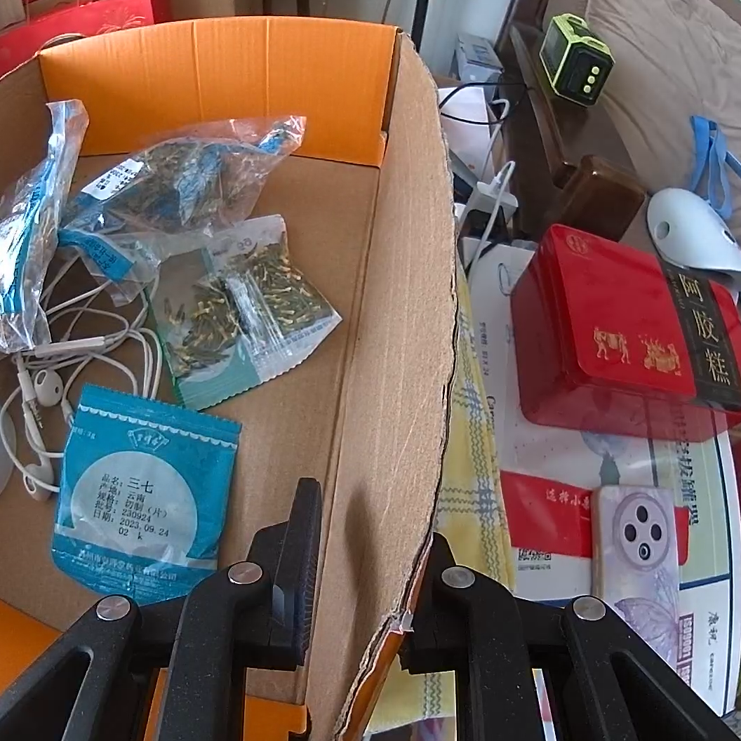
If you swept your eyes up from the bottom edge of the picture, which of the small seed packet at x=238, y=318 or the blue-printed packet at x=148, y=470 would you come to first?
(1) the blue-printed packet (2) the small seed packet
1
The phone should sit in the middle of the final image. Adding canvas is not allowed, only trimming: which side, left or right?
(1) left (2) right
1
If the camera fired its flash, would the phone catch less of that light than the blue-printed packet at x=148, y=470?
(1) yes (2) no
1
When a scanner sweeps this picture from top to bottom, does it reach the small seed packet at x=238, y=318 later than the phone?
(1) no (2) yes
1
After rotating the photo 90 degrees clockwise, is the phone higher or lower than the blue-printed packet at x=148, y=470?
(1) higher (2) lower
2
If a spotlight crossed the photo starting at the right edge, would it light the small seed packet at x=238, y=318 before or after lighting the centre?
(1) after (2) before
1
